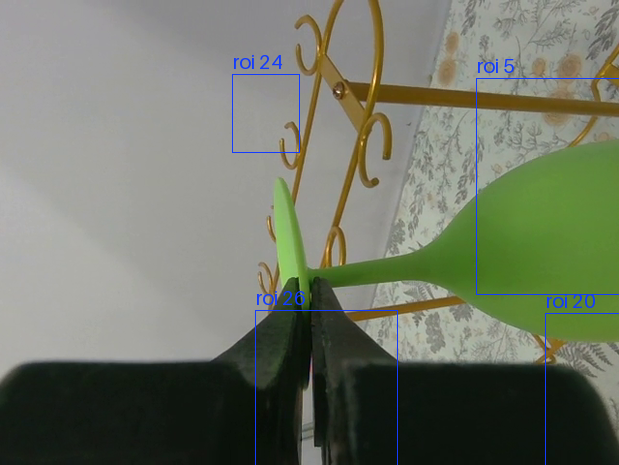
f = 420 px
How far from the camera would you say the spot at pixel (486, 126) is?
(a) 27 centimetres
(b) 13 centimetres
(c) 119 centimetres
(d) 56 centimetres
d
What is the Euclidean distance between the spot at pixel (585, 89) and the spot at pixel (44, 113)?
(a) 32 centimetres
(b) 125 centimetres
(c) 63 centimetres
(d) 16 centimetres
c
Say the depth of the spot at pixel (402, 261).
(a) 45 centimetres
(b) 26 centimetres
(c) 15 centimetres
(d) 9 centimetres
c
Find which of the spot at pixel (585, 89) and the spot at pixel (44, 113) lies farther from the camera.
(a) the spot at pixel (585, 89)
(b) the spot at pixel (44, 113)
b
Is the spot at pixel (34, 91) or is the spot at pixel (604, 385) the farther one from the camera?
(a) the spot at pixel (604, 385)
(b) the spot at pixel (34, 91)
b
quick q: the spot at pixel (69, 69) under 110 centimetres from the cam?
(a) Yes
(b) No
a
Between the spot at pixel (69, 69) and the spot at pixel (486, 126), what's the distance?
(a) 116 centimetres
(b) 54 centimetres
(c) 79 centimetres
b
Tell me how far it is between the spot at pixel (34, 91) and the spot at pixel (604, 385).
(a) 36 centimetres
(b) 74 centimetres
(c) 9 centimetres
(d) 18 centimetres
b
